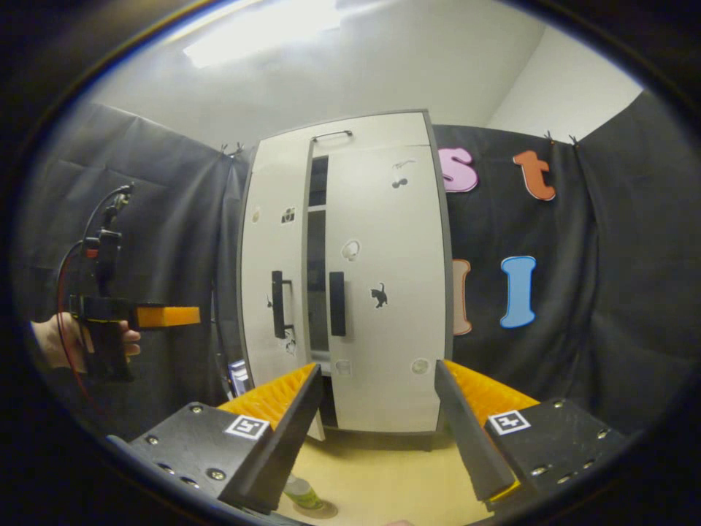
1. Report the depth value at the spot at pixel column 478, row 299. (Unit: centimetres)
77.4 cm
2. When you look at this photo, can you tell me which of the two, the spot at pixel column 332, row 323 or the spot at pixel column 314, row 129, is positioned farther away from the camera that took it?
the spot at pixel column 314, row 129
3. Looking at this photo, is the spot at pixel column 346, row 437 or the spot at pixel column 207, row 297 farther from where the picture was taken?
the spot at pixel column 207, row 297
